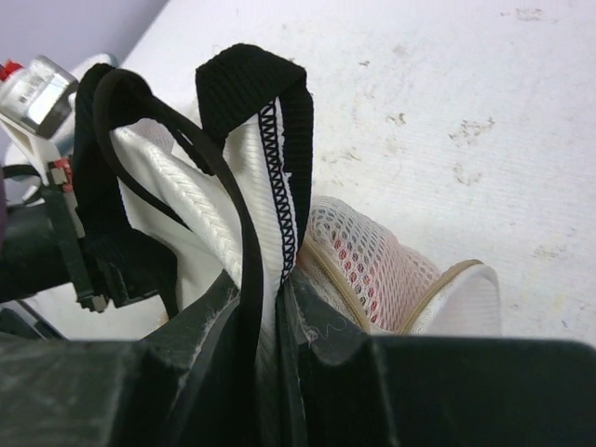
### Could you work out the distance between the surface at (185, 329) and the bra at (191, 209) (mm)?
approx. 42 millimeters

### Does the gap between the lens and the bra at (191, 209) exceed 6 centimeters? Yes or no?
yes

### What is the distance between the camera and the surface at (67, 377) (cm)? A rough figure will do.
approx. 3 centimeters

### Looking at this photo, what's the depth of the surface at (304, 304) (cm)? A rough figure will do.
approx. 10 centimeters

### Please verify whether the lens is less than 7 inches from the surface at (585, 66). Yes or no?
no

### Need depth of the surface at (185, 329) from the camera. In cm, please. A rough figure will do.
approx. 8 centimeters

